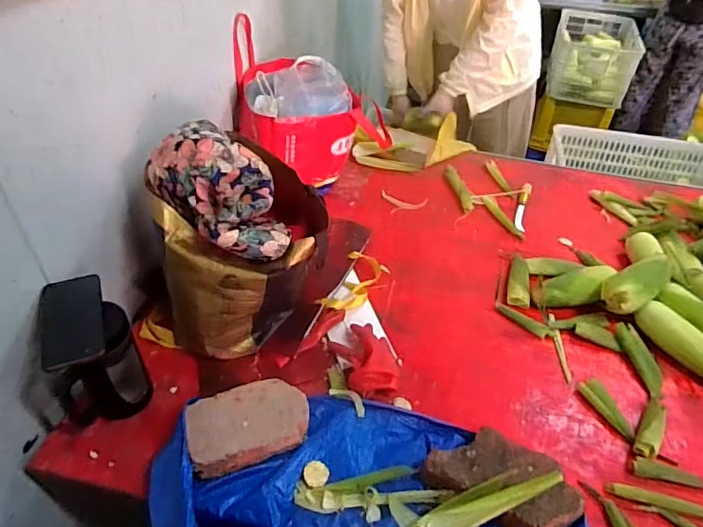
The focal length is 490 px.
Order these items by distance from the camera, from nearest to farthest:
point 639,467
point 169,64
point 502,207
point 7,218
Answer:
point 7,218 → point 639,467 → point 169,64 → point 502,207

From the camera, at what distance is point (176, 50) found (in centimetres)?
94.8

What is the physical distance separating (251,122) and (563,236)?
32.94 inches

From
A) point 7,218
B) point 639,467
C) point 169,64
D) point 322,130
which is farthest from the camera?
point 322,130

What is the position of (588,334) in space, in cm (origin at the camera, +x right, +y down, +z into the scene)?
(47.0, 14.1, 95.8)

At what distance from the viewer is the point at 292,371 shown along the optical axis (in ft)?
2.81

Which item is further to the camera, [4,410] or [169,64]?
[169,64]

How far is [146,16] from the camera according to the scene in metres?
0.85

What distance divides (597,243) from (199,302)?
98.8 cm

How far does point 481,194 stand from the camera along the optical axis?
4.544 ft

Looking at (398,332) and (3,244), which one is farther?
(398,332)

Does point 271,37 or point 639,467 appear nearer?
point 639,467

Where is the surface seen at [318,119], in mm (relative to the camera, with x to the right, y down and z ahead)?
(-77, -343, 1166)

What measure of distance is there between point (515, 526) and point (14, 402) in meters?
0.72

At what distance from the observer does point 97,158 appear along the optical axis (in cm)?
80.9

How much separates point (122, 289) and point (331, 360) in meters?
0.40

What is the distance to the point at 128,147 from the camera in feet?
2.88

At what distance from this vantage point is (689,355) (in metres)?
0.89

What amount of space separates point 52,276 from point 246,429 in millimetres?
371

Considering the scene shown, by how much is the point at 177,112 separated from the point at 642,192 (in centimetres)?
131.1

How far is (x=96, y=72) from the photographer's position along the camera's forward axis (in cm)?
77.1

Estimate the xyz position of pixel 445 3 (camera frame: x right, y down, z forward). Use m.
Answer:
(0.307, -0.839, 1.563)

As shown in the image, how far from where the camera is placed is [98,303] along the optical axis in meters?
0.72
